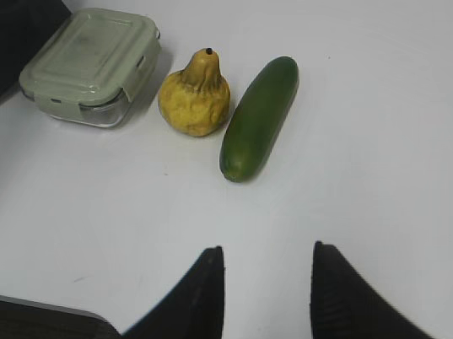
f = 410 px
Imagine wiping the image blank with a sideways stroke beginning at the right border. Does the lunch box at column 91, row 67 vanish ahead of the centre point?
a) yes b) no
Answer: b
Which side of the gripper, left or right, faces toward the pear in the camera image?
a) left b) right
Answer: a
